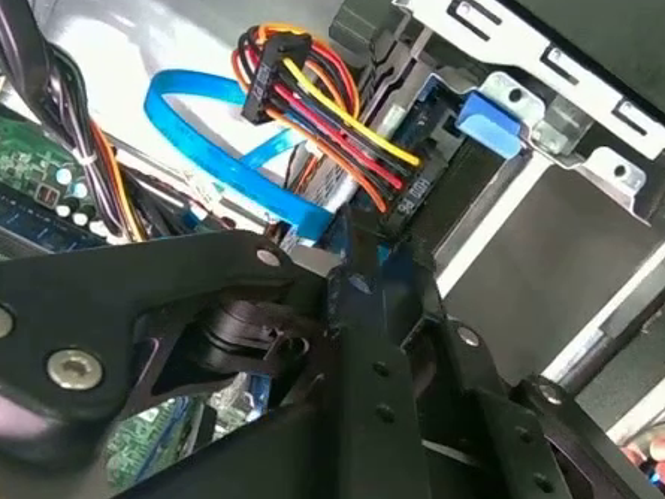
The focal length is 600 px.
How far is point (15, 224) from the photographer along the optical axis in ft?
0.951

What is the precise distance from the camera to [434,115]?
0.524 ft

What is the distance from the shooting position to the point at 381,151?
15.8 centimetres

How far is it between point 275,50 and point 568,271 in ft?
0.423

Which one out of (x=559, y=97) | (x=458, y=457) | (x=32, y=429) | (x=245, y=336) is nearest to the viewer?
(x=32, y=429)

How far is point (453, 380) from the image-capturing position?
0.108 meters

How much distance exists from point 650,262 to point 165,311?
0.428 feet

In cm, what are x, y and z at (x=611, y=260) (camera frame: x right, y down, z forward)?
(8.6, 0.4, 18.1)

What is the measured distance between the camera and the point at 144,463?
377 mm

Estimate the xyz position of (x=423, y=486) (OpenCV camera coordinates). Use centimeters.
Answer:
(1.1, 2.9, 7.0)

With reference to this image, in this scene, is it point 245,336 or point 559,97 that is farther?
point 559,97

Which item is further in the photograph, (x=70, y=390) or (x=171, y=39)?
(x=171, y=39)

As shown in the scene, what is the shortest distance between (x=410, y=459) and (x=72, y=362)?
0.043m

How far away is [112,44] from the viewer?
0.969ft

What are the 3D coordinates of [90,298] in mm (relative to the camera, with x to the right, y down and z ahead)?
(-33, 7, 81)

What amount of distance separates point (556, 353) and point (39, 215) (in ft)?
0.842

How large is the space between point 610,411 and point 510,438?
3.87 inches

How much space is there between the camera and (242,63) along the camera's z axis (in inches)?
6.58

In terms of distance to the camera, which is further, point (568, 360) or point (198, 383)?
point (568, 360)

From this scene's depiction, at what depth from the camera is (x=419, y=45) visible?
185 mm

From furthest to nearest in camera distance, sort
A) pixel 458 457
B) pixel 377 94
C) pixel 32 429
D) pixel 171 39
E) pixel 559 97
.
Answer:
pixel 171 39 → pixel 377 94 → pixel 559 97 → pixel 458 457 → pixel 32 429

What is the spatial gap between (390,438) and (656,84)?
106 millimetres

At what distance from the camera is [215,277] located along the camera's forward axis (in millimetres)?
99
